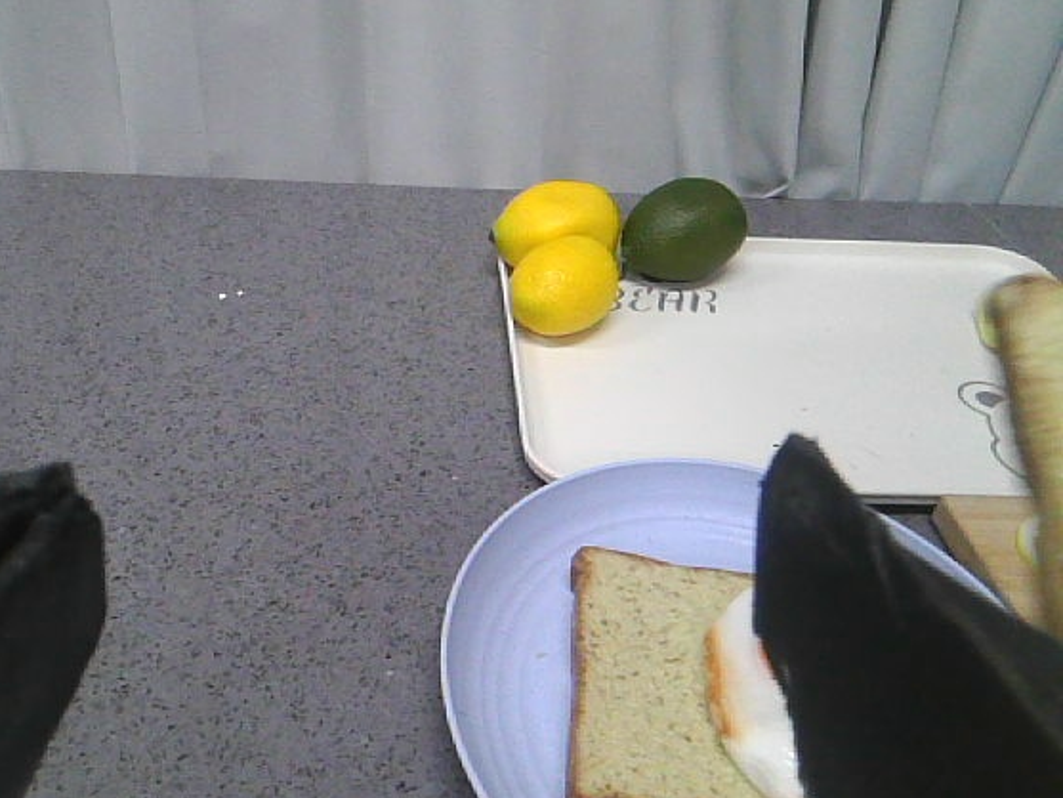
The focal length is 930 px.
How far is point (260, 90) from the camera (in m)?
0.701
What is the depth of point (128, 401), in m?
0.500
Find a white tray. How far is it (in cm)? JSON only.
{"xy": [844, 344], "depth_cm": 58.3}
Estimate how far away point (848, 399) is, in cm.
53.6
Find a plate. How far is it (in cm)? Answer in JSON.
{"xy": [687, 512], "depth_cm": 42.5}
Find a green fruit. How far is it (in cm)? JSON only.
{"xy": [687, 226], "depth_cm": 59.5}
